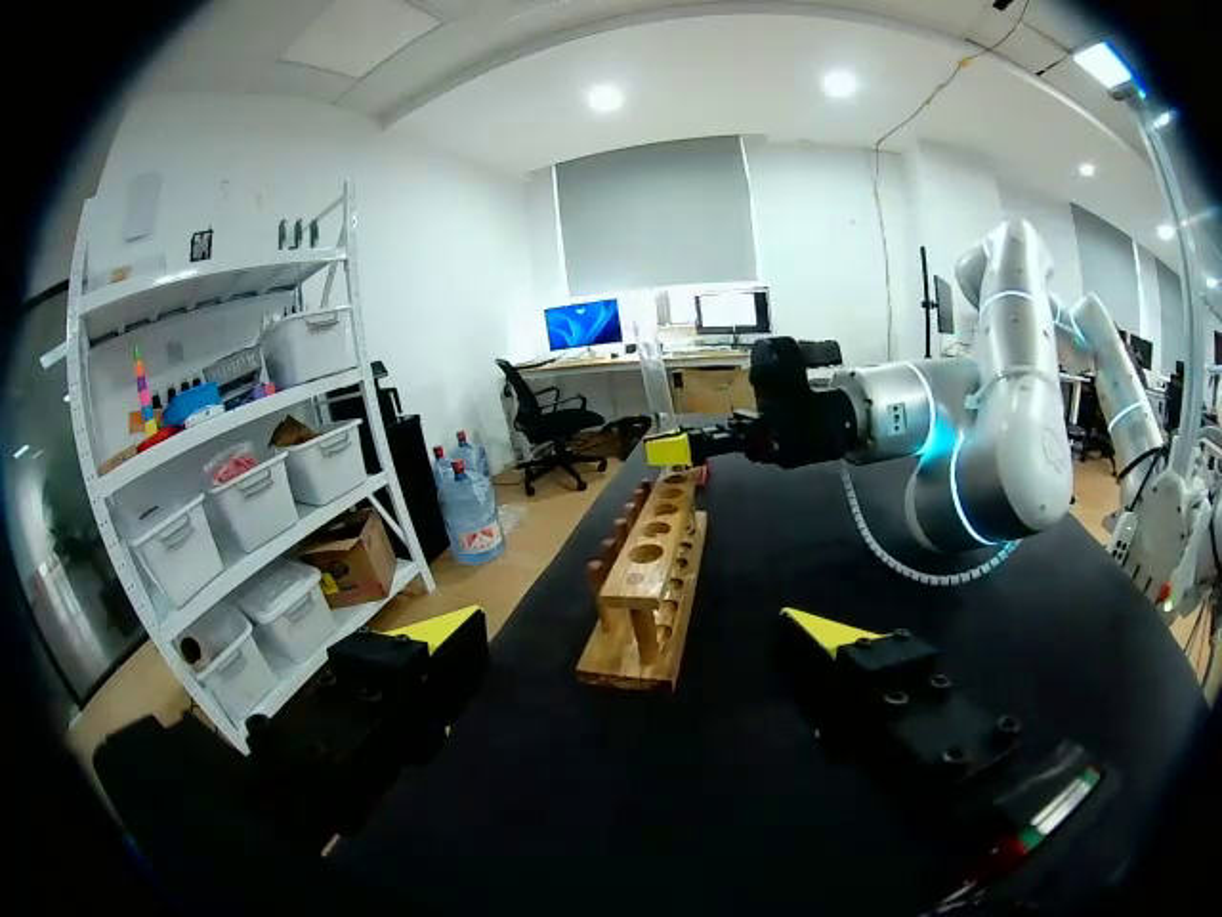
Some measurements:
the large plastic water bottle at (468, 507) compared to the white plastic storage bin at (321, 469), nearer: white plastic storage bin
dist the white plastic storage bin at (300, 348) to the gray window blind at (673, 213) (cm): 256
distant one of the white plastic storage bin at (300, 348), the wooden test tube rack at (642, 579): white plastic storage bin
